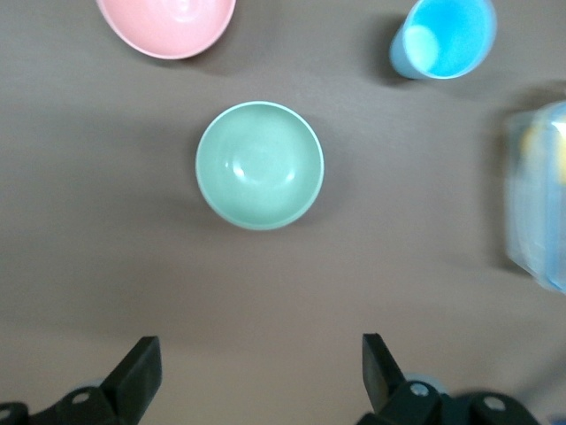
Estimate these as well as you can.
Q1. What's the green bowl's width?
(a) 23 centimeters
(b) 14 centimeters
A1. b

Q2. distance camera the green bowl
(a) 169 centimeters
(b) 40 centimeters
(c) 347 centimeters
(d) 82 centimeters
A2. b

